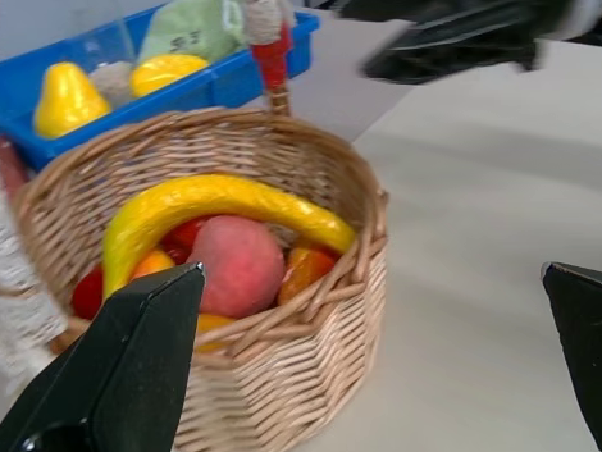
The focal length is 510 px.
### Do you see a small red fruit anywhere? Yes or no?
yes

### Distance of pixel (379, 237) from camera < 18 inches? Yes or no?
yes

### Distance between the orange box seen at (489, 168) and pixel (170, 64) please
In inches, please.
I can't spot any orange box.

